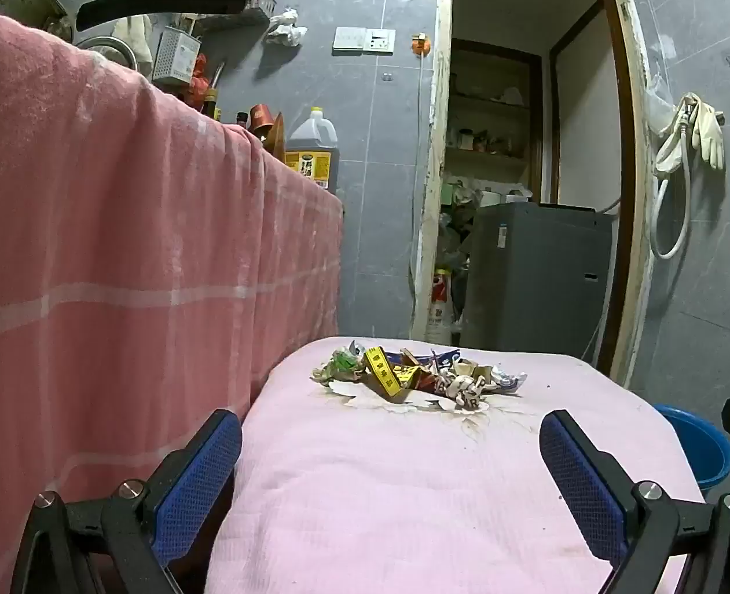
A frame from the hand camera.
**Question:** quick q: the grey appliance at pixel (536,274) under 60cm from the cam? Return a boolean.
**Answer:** False

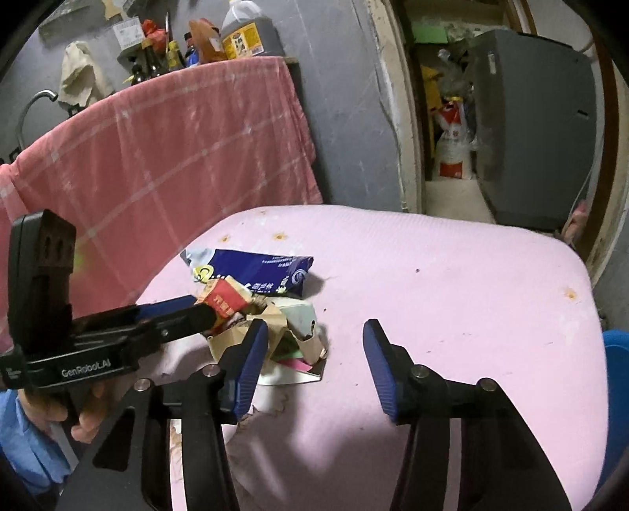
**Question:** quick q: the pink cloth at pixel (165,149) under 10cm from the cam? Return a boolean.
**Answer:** False

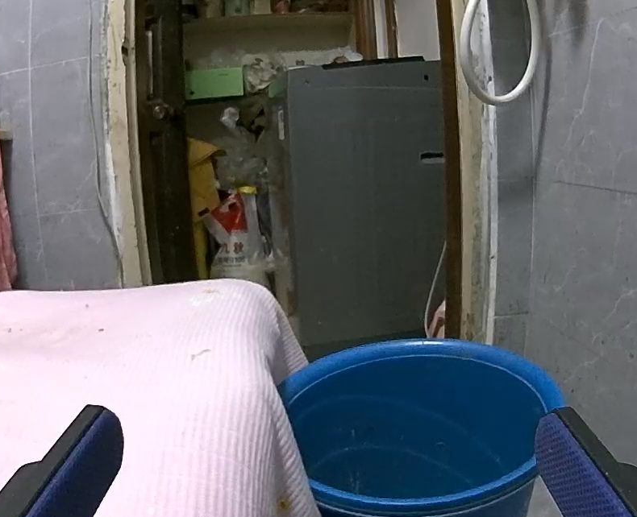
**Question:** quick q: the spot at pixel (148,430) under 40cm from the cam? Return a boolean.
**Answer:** True

